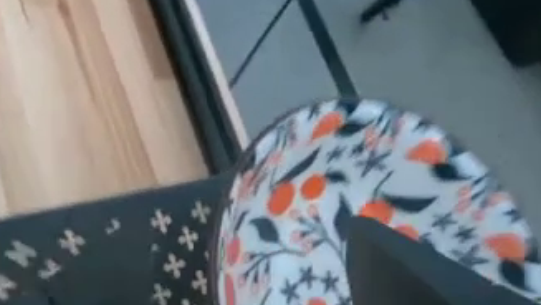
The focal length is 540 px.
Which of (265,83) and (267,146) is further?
(265,83)

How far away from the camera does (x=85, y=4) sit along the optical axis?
371 millimetres

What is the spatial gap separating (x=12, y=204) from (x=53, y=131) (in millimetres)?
54

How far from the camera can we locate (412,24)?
6.933 feet

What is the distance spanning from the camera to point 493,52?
90.43 inches

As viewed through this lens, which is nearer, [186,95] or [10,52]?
[10,52]

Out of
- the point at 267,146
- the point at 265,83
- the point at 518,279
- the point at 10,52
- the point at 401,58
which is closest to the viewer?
the point at 267,146

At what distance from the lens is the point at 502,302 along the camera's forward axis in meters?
0.07

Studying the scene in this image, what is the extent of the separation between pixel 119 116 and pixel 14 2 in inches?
4.18

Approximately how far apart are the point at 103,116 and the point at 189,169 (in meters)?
0.07

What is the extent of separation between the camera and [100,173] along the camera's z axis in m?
0.33

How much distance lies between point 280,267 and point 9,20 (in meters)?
0.26

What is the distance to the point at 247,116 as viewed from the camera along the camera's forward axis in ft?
5.01

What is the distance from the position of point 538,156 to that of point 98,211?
2.21m

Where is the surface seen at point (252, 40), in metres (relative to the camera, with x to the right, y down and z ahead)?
(-0.062, -0.345, 1.663)

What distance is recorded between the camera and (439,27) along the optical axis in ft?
7.18

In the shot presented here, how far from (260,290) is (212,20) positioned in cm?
151.7

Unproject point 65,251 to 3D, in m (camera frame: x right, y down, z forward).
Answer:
(-0.066, 0.032, 0.167)

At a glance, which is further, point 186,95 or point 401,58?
point 401,58

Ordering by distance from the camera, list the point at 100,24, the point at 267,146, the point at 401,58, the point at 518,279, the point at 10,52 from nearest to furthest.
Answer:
the point at 267,146 < the point at 518,279 < the point at 10,52 < the point at 100,24 < the point at 401,58

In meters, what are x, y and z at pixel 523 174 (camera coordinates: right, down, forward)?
(0.894, 0.079, 2.044)

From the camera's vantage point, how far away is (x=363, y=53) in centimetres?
189.2

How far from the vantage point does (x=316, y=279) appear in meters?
0.20
